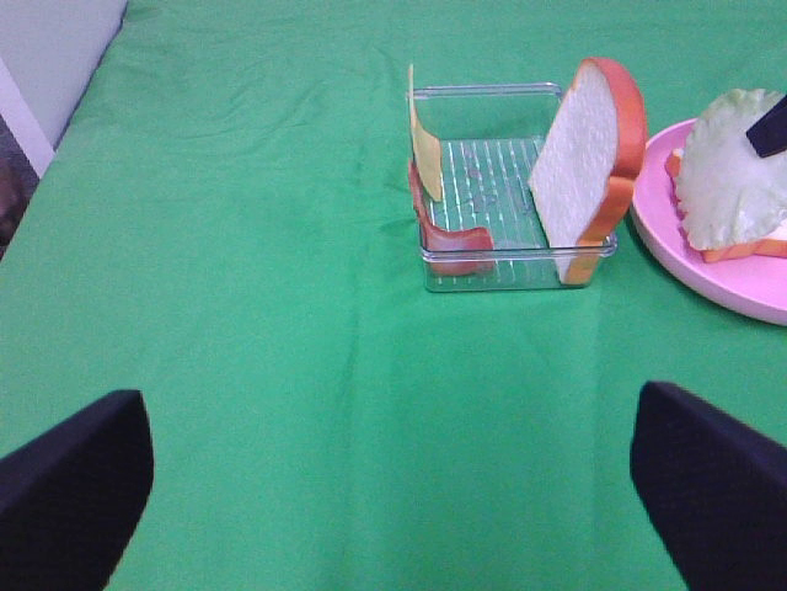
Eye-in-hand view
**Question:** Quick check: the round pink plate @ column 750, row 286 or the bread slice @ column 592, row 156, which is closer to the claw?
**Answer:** The bread slice

